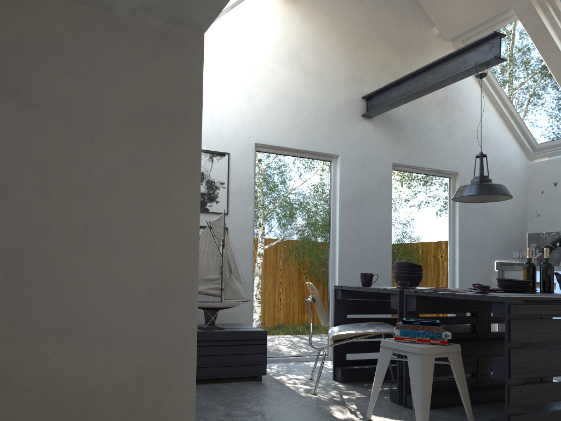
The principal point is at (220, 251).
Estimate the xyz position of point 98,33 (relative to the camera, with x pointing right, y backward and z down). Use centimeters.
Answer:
(-58, -232, -105)

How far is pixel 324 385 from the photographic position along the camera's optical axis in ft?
12.5

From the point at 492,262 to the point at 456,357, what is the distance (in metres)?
3.61

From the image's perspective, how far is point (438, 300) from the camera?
3.27 m

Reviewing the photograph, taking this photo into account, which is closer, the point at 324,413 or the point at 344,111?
the point at 324,413

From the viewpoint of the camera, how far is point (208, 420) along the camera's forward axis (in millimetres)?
2816

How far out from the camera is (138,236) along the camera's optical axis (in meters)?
2.36

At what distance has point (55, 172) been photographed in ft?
7.30

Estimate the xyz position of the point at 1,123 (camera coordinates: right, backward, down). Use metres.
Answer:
(-0.98, -2.14, -0.57)

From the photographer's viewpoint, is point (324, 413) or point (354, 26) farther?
point (354, 26)

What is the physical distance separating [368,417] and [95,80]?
2429 millimetres

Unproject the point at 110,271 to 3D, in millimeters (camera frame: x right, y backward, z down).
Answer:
(-532, -2307, 95)

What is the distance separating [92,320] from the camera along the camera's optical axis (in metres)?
2.27

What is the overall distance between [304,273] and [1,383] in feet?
11.0

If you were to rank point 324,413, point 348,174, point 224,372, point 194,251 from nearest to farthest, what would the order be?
point 194,251 < point 324,413 < point 224,372 < point 348,174

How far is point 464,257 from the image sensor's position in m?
5.62

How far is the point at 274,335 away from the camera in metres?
4.75

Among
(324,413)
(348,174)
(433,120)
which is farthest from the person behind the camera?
(433,120)

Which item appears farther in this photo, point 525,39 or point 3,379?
point 525,39

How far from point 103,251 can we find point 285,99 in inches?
124

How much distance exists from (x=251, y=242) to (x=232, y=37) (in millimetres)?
1955

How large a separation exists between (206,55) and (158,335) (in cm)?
307

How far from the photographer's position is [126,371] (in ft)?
7.61
